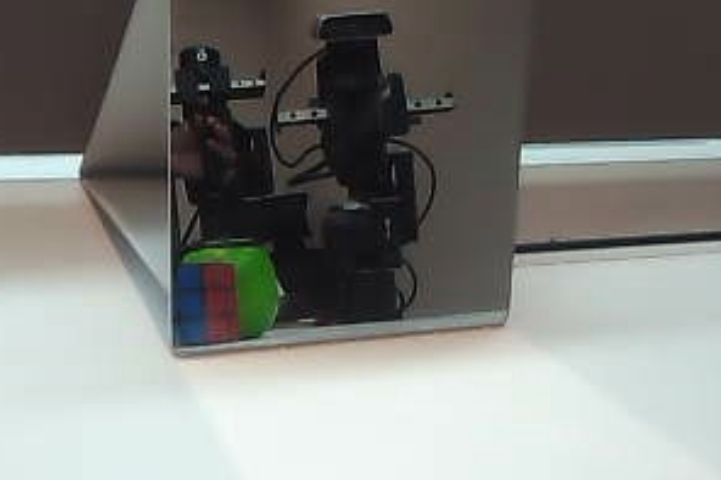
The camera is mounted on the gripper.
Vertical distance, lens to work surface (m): 0.294
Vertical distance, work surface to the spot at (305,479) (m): 0.000
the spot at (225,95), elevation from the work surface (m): 0.121
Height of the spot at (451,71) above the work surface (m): 0.133
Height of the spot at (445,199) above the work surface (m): 0.069
